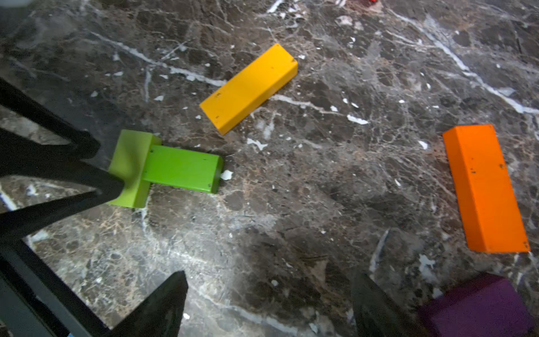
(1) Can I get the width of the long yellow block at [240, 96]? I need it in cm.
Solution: About 3.2cm.
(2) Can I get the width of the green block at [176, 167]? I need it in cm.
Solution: About 2.9cm.
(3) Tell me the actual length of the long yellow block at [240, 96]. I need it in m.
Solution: About 0.090m.
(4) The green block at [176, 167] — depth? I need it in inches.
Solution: About 6.1in.
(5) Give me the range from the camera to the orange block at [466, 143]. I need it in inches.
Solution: About 5.8in.
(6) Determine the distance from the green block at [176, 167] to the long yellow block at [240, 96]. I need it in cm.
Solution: About 7.7cm.
